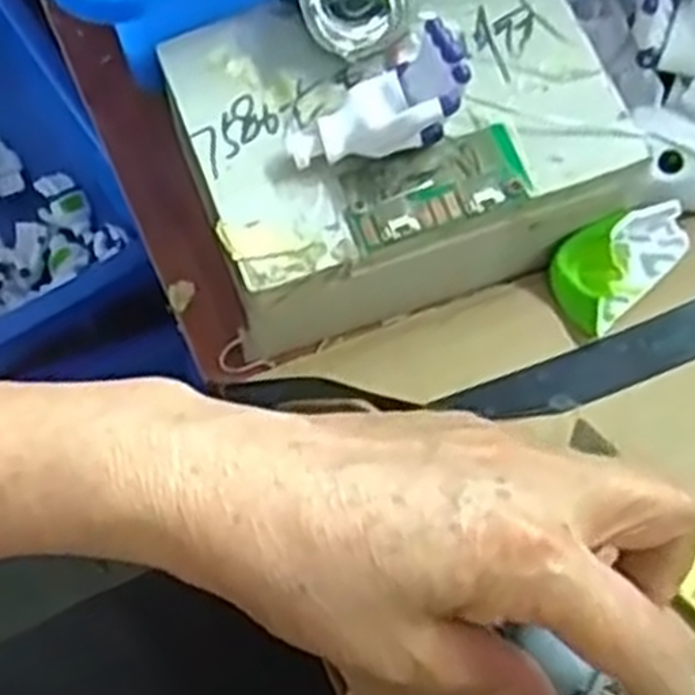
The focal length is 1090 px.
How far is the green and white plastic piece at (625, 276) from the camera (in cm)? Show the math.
Edge pixels: (677, 200), (563, 316)
Real size ≈ 5.0 cm
Apparent size = √((677 − 563)² + (316 − 200)²) = 163 px
Depth = focal length × real size / apparent size = 1090 × 5.0 / 163 = 33.4 cm
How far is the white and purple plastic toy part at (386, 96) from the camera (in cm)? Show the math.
Edge pixels: (297, 168), (457, 31)
Real size ≈ 5.9 cm
Apparent size = √((457 − 297)² + (168 − 31)²) = 211 px
Depth = focal length × real size / apparent size = 1090 × 5.9 / 211 = 30.5 cm
